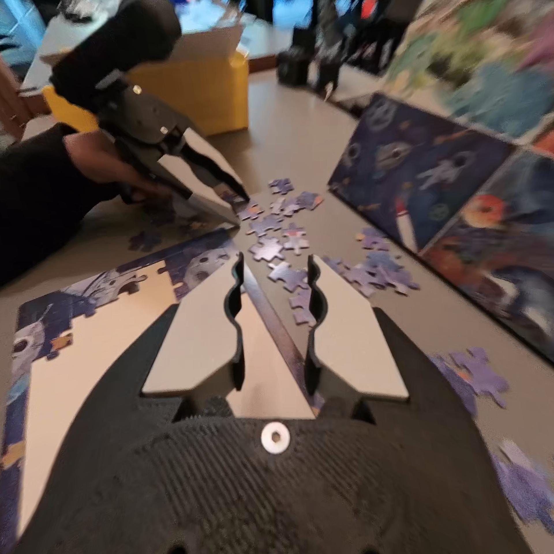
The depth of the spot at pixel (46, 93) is 29 centimetres.
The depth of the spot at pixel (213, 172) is 28 centimetres.
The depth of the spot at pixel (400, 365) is 7 centimetres.
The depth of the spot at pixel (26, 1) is 356 centimetres.
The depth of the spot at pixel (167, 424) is 6 centimetres.
